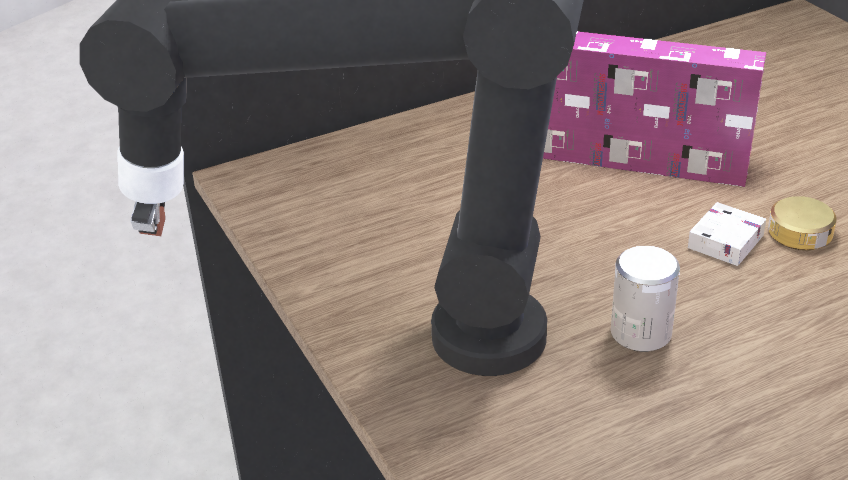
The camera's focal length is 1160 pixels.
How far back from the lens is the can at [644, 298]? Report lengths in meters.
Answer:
approximately 1.34 metres
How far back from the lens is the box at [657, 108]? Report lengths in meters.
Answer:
approximately 1.64 metres
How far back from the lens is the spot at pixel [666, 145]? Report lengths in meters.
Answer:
approximately 1.67 metres
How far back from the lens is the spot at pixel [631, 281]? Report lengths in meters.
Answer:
approximately 1.33 metres
